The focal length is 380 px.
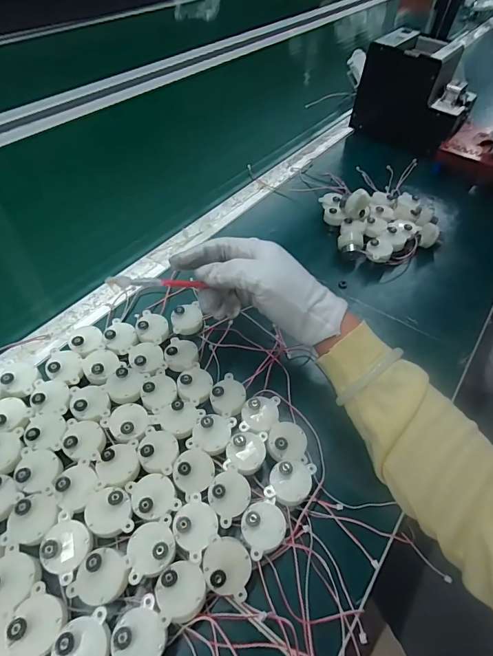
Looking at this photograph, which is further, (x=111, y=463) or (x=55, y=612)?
(x=111, y=463)

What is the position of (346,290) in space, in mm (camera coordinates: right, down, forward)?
(122, -46, 465)

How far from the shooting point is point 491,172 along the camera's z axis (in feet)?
1.990

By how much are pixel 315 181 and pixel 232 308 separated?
366mm

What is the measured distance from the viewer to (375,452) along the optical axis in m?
0.305

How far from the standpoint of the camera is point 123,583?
9.88 inches

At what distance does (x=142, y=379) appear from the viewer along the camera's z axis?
349 millimetres

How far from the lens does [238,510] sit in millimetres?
284

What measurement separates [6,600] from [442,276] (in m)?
0.532

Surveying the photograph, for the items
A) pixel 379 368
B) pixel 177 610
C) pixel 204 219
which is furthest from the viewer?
pixel 204 219

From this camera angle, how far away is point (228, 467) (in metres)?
0.299

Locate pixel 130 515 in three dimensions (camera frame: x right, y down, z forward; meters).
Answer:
(-0.084, 0.136, 0.278)

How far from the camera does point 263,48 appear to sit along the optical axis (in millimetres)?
1051

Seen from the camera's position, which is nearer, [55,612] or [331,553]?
[55,612]

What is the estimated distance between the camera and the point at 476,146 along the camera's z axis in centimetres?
61.9

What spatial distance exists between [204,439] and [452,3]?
0.902 meters

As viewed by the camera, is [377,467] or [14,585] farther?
[377,467]

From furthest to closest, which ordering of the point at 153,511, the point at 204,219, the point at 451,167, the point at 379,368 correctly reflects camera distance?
the point at 451,167
the point at 204,219
the point at 379,368
the point at 153,511

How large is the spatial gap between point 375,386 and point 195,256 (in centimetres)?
18.0

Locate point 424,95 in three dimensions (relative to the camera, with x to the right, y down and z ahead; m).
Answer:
(0.284, -0.371, 0.611)

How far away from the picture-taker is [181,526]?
10.54 inches

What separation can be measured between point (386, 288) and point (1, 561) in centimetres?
44.7

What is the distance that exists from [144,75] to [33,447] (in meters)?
0.924
